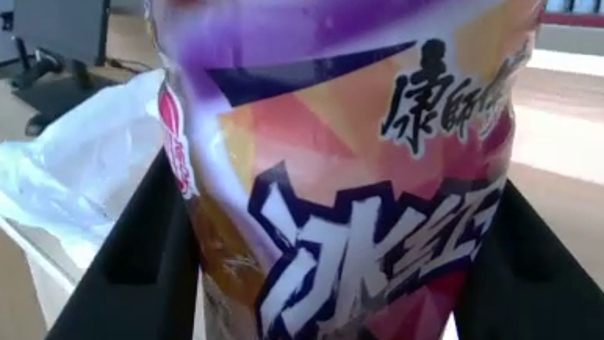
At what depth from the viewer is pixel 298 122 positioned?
2.55 inches

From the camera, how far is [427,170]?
7.1 cm

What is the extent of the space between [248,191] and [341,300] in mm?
23

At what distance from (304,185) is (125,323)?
3.2 centimetres

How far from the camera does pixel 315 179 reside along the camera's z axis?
0.224 feet

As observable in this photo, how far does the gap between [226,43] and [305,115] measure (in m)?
0.01

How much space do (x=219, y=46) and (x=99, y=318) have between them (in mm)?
43

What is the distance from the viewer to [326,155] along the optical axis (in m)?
0.07

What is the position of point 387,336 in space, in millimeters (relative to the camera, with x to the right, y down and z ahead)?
(14, 27, 85)

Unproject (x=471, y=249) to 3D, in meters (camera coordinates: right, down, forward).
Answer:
(0.028, 0.013, 0.085)

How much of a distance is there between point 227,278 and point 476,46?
0.172ft

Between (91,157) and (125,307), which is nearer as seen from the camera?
(125,307)

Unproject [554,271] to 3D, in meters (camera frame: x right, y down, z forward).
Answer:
(0.040, 0.016, 0.083)

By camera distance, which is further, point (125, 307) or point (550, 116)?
point (550, 116)

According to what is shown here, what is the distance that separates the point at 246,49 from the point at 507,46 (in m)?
0.03

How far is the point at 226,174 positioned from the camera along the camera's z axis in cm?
7.2

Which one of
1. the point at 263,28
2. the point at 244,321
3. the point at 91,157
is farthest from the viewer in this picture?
the point at 91,157

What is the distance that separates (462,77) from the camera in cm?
6.5

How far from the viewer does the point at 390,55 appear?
2.40 inches

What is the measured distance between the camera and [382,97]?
64 mm

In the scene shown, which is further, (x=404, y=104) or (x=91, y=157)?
(x=91, y=157)

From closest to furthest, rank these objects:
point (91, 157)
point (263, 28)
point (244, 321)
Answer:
point (263, 28) < point (244, 321) < point (91, 157)

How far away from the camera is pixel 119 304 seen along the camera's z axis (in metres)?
0.07
